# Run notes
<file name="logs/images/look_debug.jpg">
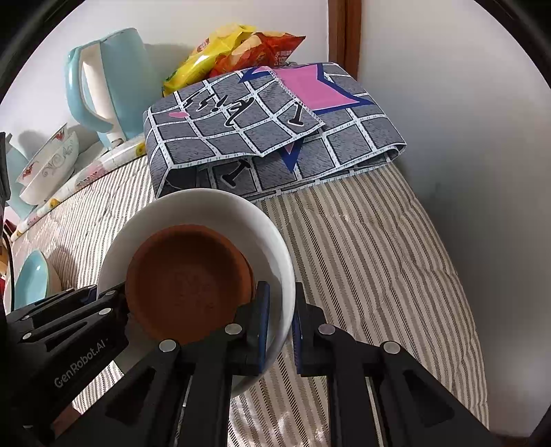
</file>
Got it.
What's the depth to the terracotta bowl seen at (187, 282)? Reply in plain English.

Roughly 4.5 inches.

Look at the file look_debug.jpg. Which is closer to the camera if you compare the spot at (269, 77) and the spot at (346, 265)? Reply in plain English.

I'd say the spot at (346, 265).

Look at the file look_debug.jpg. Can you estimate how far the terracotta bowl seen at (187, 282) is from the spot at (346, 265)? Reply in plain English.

It comes to 4.5 inches.

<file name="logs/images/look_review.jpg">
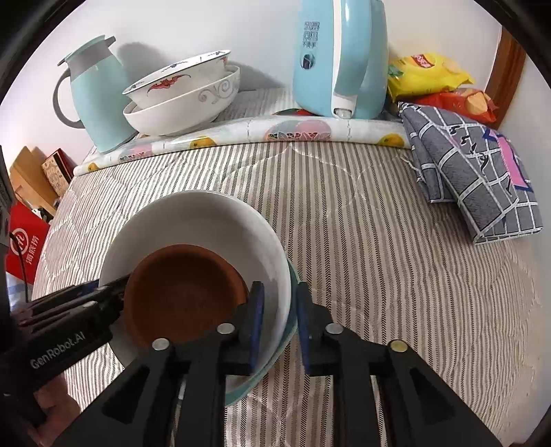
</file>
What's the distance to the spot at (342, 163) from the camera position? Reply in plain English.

I'd say 9.1 inches.

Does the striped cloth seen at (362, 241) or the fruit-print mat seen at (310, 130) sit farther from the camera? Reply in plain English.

The fruit-print mat is further.

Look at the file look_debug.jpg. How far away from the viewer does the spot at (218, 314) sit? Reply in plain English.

4.4 inches, roughly.

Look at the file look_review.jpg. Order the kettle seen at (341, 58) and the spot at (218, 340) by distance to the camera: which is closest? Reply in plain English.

The spot at (218, 340) is closer.

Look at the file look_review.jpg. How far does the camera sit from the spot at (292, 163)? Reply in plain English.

The camera is 9.2 inches from the spot at (292, 163).

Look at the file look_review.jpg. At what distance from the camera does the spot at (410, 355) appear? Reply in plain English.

The spot at (410, 355) sits about 2.3 inches away.

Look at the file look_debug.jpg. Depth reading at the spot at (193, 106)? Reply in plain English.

Roughly 7.8 inches from the viewpoint.

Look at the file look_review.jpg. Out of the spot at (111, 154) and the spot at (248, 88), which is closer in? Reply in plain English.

It's the spot at (111, 154).

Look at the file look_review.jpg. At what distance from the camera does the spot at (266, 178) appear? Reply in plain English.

That's 8.9 inches.

